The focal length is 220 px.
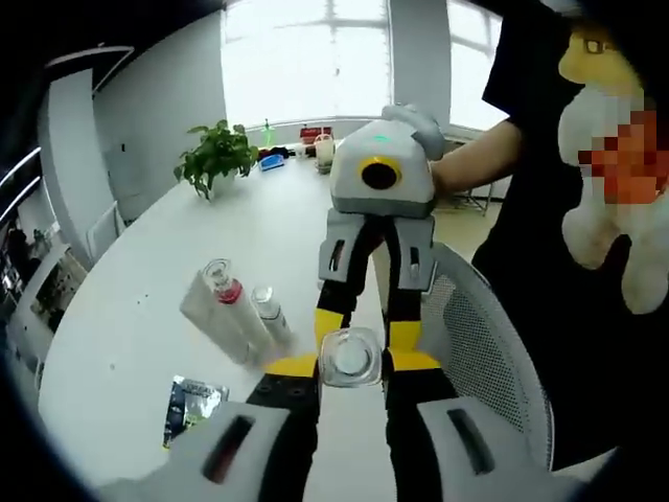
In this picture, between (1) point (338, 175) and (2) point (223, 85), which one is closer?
(1) point (338, 175)

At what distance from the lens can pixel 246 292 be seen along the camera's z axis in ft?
1.443

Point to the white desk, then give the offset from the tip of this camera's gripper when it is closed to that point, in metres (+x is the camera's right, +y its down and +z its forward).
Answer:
(157, 314), offset (-0.430, 0.102, 0.251)

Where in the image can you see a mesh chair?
(491, 356)

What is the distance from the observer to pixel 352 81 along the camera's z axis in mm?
1765

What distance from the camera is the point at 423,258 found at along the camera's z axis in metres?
0.155

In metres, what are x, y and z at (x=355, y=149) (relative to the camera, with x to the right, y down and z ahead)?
(0.011, -0.063, 0.127)

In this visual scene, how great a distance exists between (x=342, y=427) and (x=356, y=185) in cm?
30.4

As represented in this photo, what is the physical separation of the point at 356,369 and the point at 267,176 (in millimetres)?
1105

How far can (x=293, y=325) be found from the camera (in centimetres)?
37.6

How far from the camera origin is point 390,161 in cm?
12.5

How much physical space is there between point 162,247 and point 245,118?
6.592ft

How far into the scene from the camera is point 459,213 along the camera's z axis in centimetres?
217.3

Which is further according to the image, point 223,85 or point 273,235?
point 223,85

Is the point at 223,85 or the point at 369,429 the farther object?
the point at 223,85

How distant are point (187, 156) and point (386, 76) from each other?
206.9 cm

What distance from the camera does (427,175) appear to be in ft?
0.437

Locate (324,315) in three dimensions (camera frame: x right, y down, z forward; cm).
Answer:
(-1.0, 4.6, 15.2)

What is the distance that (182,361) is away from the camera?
0.297m
